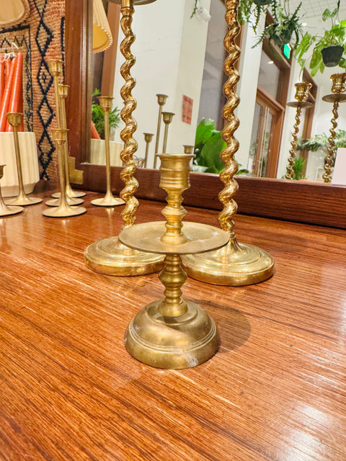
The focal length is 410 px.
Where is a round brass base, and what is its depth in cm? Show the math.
Position in the image: (172, 337)
Endpoints: (125, 337), (219, 338)
Size in pixels = sqrt((219 - 125)**2 + (338 - 337)**2) = 94 px
Physical size ~ 7.7 cm
Depth = focal length * physical size / size in pixels = 410 * 7.7 / 94 = 33.6 cm
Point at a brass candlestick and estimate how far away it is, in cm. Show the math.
Position in the image: (172, 314)
Endpoints: (171, 367), (175, 154)
Size in pixels = sqrt((175 - 171)**2 + (367 - 154)**2) = 213 px
Physical size ~ 17.2 cm
Depth = focal length * physical size / size in pixels = 410 * 17.2 / 213 = 33.1 cm
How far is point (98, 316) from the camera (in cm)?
39.3
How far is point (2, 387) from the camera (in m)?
0.309
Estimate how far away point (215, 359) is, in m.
0.340
